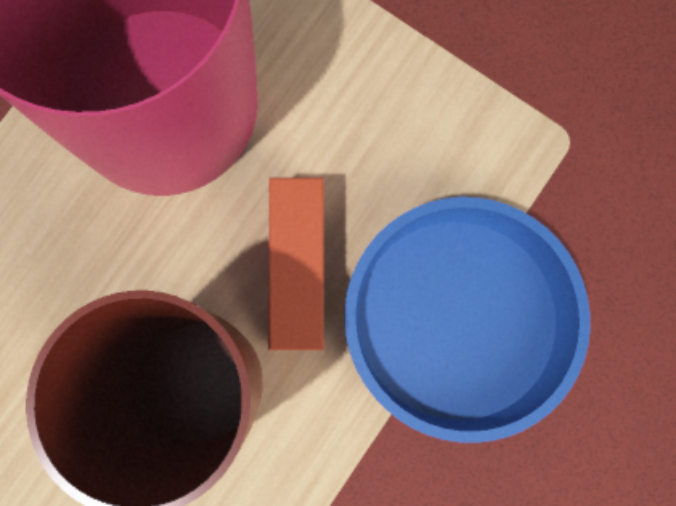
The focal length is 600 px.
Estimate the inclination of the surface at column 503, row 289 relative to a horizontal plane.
0 degrees
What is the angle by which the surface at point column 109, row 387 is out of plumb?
2 degrees
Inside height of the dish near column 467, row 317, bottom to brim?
0.7 inches
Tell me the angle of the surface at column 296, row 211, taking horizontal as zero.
0 degrees
